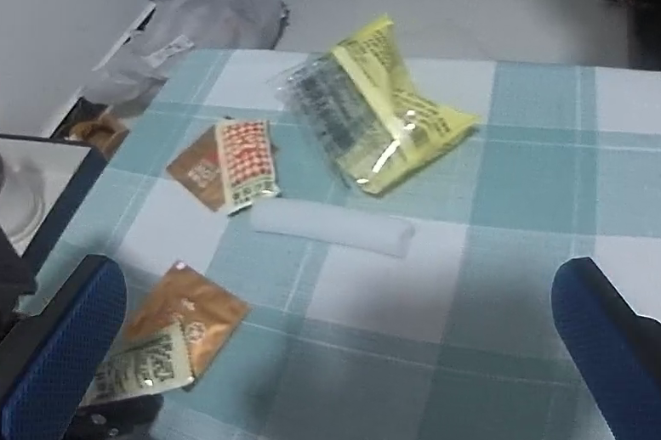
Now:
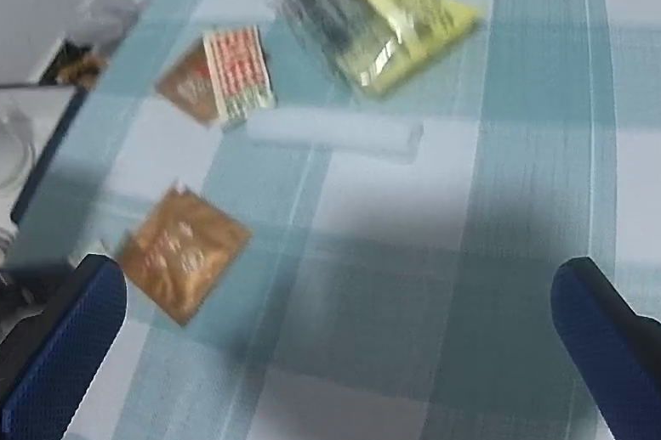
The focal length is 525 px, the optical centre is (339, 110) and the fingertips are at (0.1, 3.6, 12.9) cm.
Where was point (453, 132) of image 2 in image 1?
[442, 233]
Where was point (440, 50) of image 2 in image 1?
[435, 154]
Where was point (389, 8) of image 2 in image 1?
[388, 114]
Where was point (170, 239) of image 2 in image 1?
[173, 312]
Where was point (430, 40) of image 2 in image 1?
[425, 145]
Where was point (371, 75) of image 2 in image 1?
[369, 176]
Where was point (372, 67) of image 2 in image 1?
[370, 169]
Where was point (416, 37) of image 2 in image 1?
[412, 143]
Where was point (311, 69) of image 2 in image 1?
[315, 165]
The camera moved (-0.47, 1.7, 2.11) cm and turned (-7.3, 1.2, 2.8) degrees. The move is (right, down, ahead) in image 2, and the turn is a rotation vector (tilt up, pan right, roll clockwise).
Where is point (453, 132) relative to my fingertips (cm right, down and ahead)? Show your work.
In image 1: (442, 233)
Lens distortion: too large to triangulate
Depth by eye ≈ 25.5 cm
Right of the camera = (x - centre x) · depth / focal length = (453 - 339) · 25.5 / 525 = 5.5 cm
Down from the camera = (y - centre y) · depth / focal length = (132 - 110) · 25.5 / 525 = 1.1 cm
From the fingertips = (right, down, depth) - fingertips = (5.5, 1.1, 25.5) - (0.1, 3.6, 12.9) = (5.4, -2.5, 12.6) cm
Would closing now pinch that exact spot? no
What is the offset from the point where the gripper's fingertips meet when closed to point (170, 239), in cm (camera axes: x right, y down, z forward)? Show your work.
In image 1: (173, 312)
Lens distortion: too large to triangulate
Depth by eye ≈ 25.8 cm
Right of the camera ≈ -8.8 cm
Down from the camera ≈ 6.7 cm
From the fingertips = (right, down, depth) - fingertips = (-8.8, 6.7, 25.8) - (0.1, 3.6, 12.9) = (-8.9, 3.1, 12.9) cm
Would closing now pinch that exact spot? no
